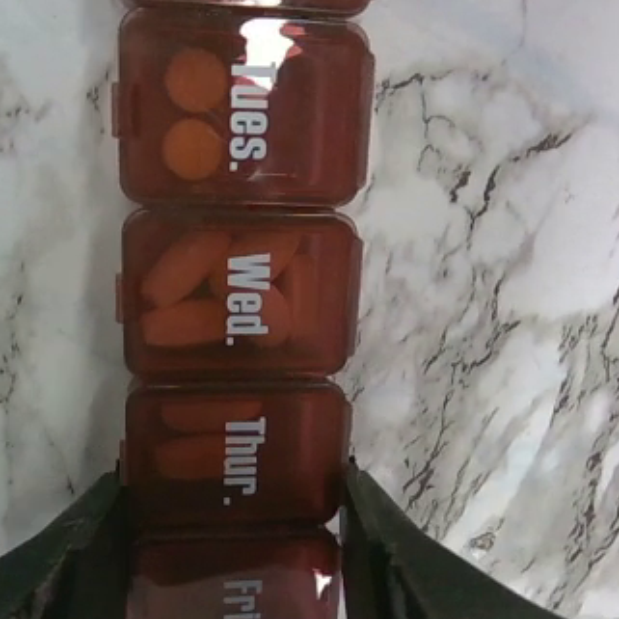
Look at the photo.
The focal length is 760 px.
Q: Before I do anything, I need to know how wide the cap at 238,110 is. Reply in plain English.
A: roughly 0.028 m
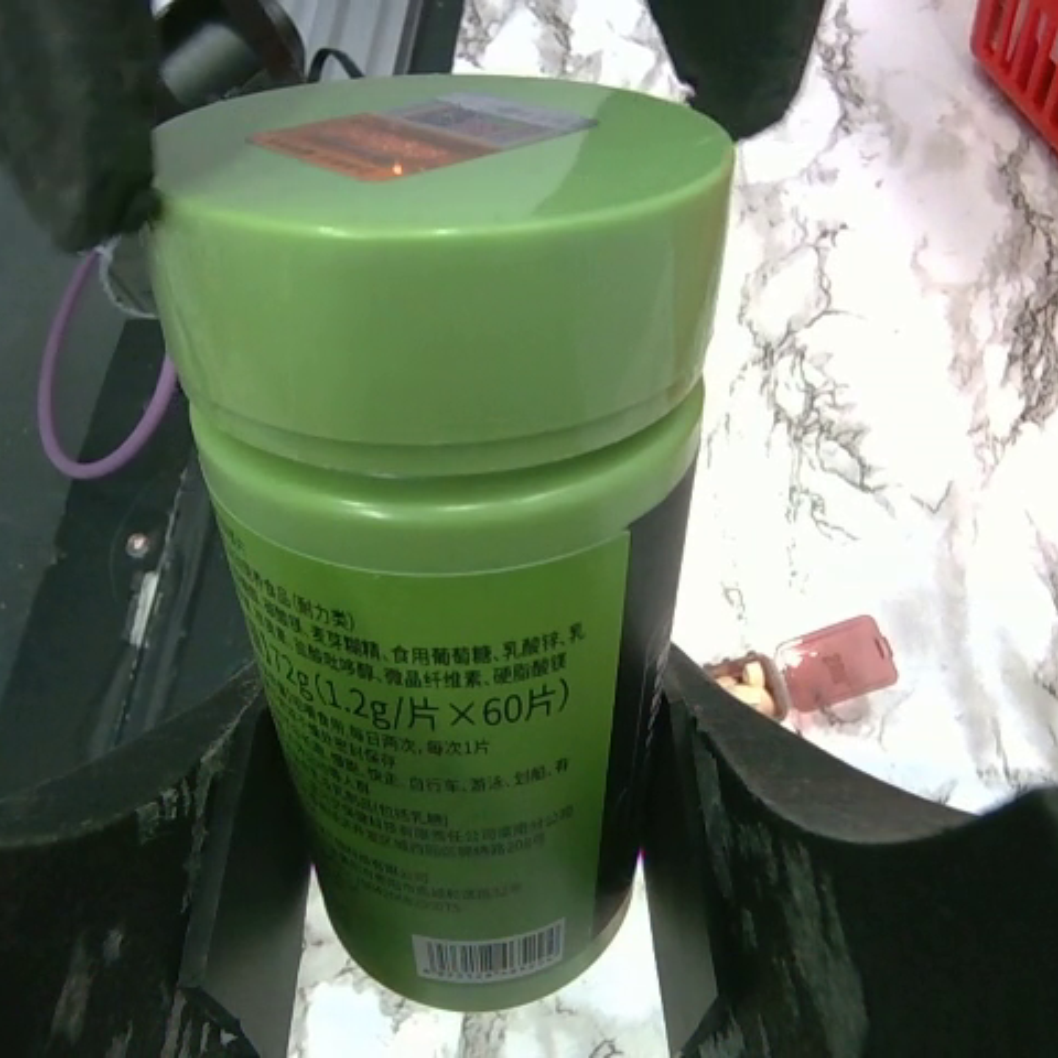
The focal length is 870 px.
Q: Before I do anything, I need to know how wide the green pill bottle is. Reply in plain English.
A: roughly 0.043 m
